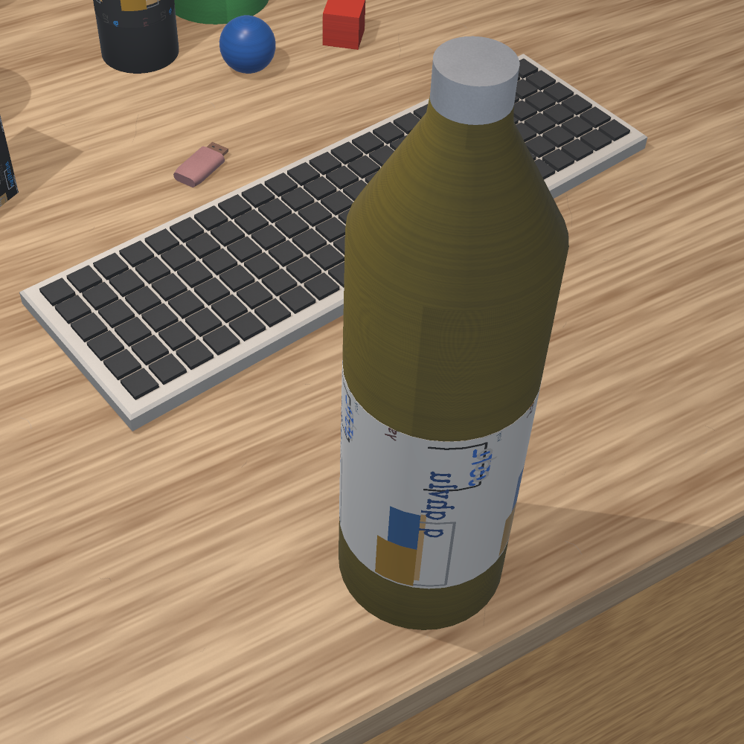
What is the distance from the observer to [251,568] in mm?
647

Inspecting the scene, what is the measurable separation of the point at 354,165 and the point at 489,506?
0.359 m

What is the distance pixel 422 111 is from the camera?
2.917 ft

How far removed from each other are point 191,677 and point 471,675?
0.142 m

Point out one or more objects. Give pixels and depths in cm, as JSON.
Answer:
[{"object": "bottle", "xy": [444, 347], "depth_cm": 46.7}, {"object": "keyboard", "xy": [271, 257], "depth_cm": 78.6}]

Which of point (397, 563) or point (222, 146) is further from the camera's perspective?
point (222, 146)

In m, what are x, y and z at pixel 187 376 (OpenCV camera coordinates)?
(-0.108, 0.003, 0.716)

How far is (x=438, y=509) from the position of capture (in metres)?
0.546

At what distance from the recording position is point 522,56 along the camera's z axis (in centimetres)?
94.4

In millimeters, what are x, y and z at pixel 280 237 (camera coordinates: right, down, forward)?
(-59, -87, 794)

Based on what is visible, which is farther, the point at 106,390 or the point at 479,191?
the point at 106,390

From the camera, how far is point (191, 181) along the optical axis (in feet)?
2.775

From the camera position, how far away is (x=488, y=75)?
16.41 inches

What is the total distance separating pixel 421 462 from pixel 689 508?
0.742ft

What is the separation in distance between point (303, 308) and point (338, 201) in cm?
10.0

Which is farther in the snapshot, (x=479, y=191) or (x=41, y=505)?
(x=41, y=505)

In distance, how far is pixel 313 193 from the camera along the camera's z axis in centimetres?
82.5

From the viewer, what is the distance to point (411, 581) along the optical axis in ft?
1.943
